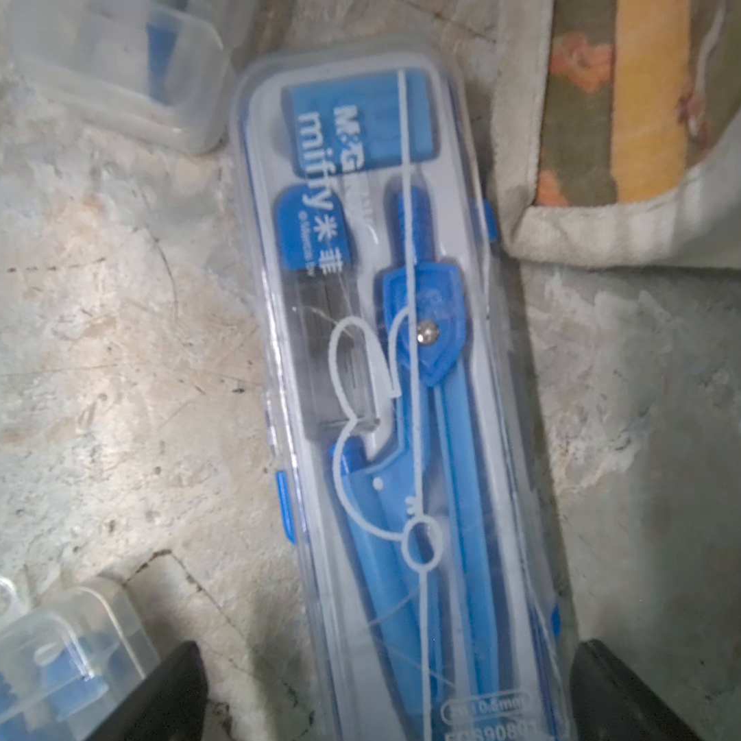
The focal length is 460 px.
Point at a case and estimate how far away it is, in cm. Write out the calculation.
Position in the image: (413, 524)
Edge pixels: (279, 459), (516, 418)
Span in pixels = √((516 − 279)² + (459 − 418)²) = 241 px
Actual span ≈ 5.2 cm
Distance from the camera = focal length × actual span / span in pixels = 460 × 5.2 / 241 = 9.9 cm
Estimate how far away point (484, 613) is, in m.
0.100
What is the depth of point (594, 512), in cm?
11.5
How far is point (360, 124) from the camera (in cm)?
10.0
